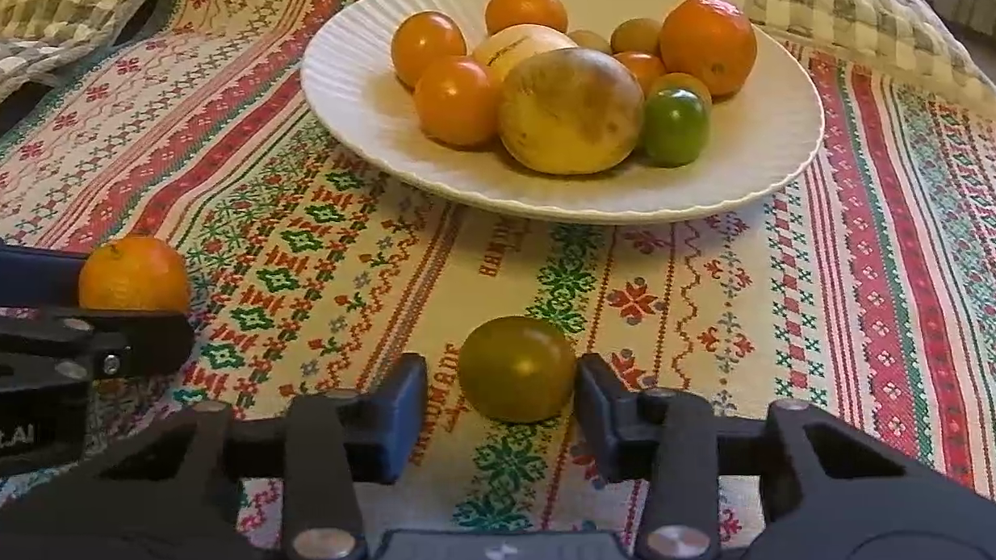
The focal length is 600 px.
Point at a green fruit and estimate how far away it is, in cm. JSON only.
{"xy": [517, 367], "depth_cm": 15.0}
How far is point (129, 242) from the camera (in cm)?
15.6
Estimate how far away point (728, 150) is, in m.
0.216
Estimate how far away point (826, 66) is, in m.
0.318
